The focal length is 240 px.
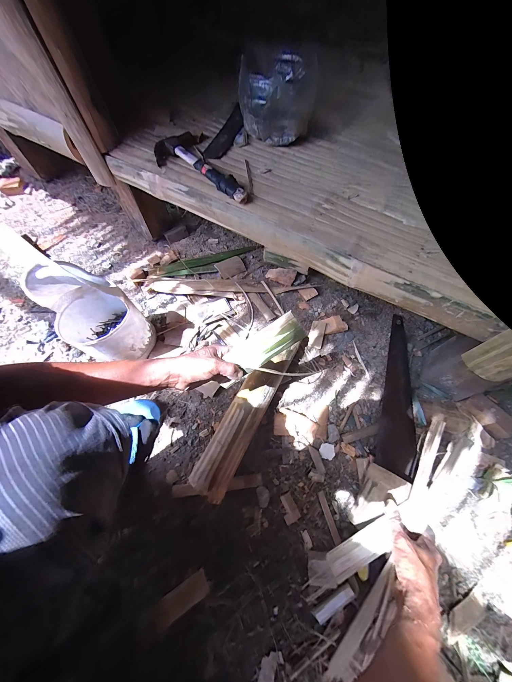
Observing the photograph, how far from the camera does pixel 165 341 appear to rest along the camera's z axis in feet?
2.07

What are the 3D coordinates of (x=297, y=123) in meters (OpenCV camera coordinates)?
(0.094, -0.497, 0.545)

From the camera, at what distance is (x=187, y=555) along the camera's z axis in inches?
17.29

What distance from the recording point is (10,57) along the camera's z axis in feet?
1.46

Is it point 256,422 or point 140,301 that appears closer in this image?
point 256,422

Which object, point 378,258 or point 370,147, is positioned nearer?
point 378,258

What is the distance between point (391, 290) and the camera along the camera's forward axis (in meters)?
0.39

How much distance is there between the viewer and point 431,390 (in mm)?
610

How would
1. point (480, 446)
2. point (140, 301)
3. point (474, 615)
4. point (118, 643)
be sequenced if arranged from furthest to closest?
point (140, 301), point (480, 446), point (474, 615), point (118, 643)

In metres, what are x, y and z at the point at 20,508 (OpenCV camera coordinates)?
(-0.135, 0.096, 0.137)

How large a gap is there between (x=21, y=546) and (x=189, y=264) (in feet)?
2.48

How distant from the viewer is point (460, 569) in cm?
45.5

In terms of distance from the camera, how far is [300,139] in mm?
572

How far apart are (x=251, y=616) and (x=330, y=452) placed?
30.6 centimetres

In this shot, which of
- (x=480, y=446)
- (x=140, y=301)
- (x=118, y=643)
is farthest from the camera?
(x=140, y=301)

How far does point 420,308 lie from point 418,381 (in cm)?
32.7

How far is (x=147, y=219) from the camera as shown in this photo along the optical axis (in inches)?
29.87

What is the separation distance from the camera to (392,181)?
504 mm

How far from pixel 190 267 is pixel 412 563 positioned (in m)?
0.83

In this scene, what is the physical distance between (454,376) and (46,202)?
1.51 metres

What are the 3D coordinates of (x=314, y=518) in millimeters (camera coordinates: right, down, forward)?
(117, 352, 473)

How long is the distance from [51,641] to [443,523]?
637 mm

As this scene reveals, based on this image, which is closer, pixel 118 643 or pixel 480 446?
pixel 118 643
